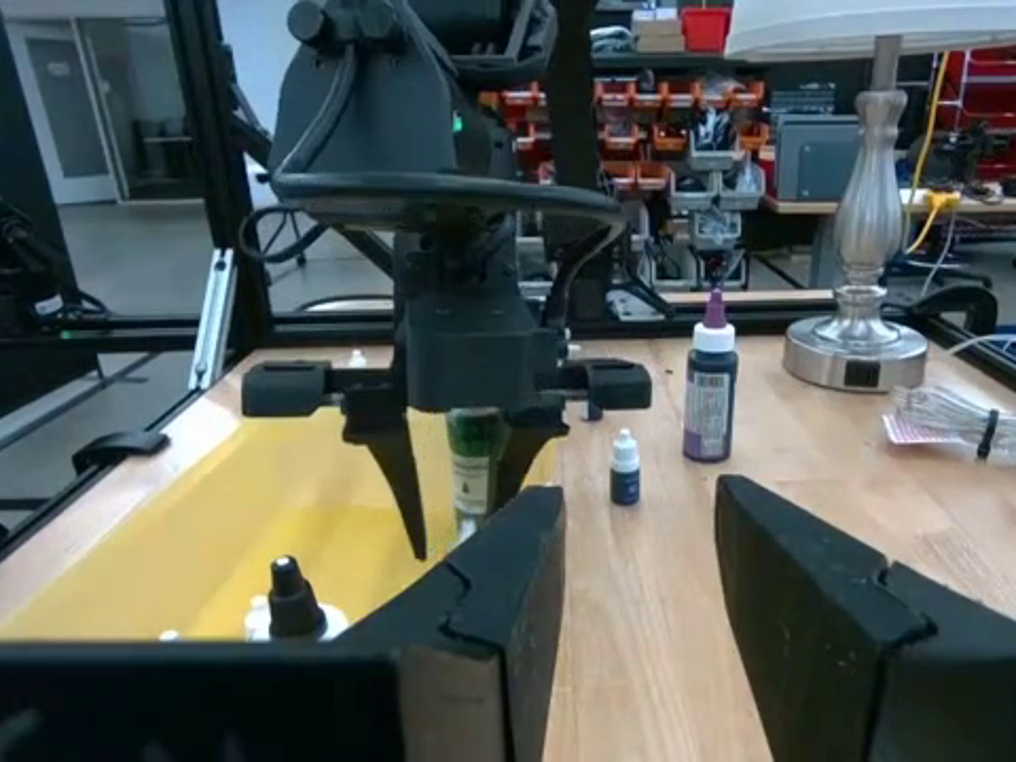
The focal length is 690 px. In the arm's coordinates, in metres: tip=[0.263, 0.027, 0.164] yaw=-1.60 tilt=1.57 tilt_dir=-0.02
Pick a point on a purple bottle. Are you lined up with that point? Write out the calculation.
Purple bottle: pixel (710, 377)
Spot straight below the gripper: below the picture
Error right in the picture ≈ 0.074 m
Error up in the picture ≈ 0.336 m
Picture right, in the arm's axes = (cos(yaw), sin(yaw)) = (cos(-1.60), sin(-1.60)) = (-0.029, -1.000)
Picture up, in the arm's axes = (-sin(yaw), cos(yaw)) = (1.000, -0.029)
Move = error right · picture right + error up · picture up = 0.074 · (-0.029, -1.000) + 0.336 · (1.000, -0.029) = (0.334, -0.084) m
New position = tip + move = (0.263, 0.027) + (0.334, -0.084) = (0.597, -0.057) m
Distance to move = √(0.334² + (-0.084)²) = 0.344 m
Lined up (within 0.02 m)? 0.344 ≥ 0.02, so no
